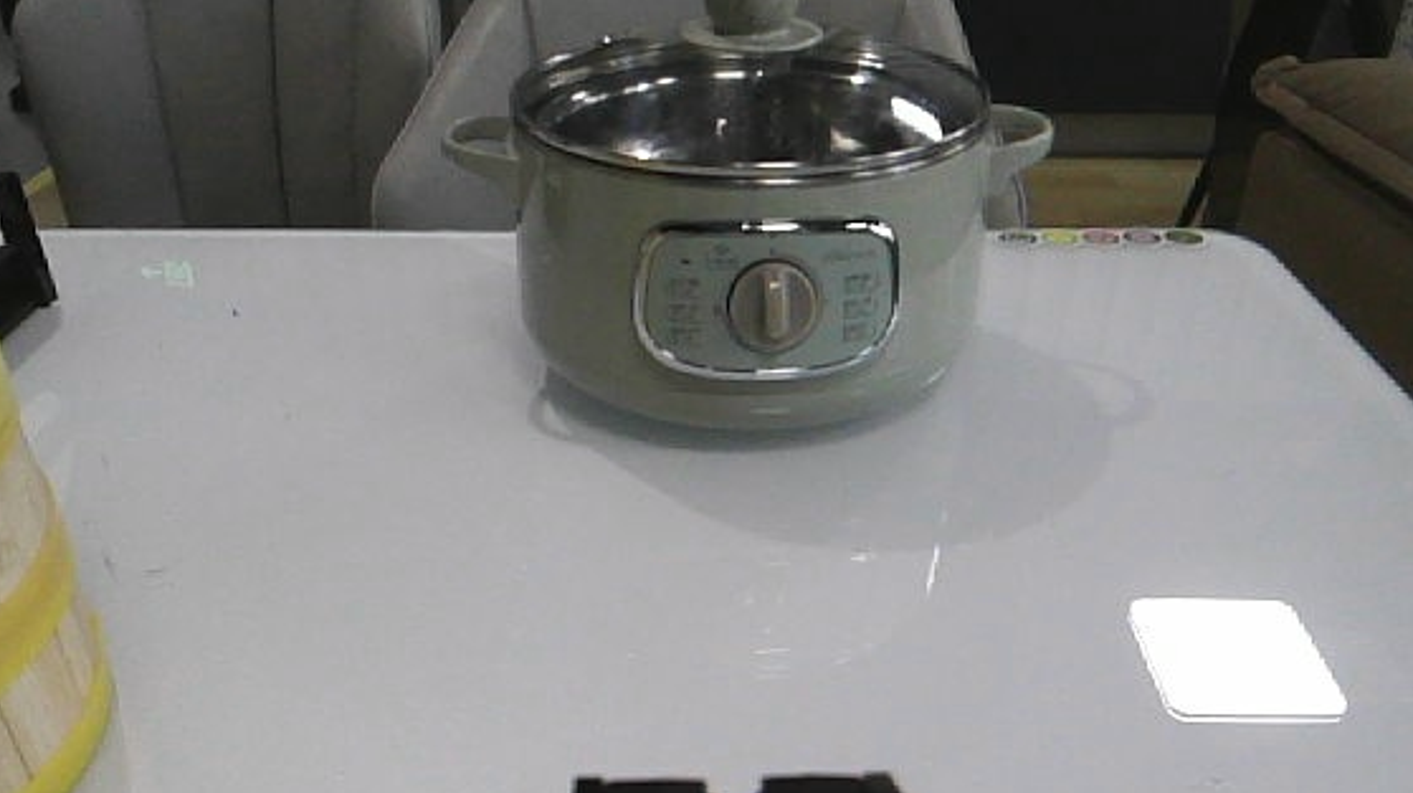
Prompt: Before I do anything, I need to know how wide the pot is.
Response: Measured across, the pot comes to 255 millimetres.

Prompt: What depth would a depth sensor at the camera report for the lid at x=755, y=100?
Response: The camera is separated from the lid at x=755, y=100 by 606 millimetres.

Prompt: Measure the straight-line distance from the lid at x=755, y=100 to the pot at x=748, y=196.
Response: The lid at x=755, y=100 and the pot at x=748, y=196 sit about 95 millimetres from each other.

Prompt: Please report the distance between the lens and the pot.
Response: In this image, the depth of the pot is roughly 538 millimetres.

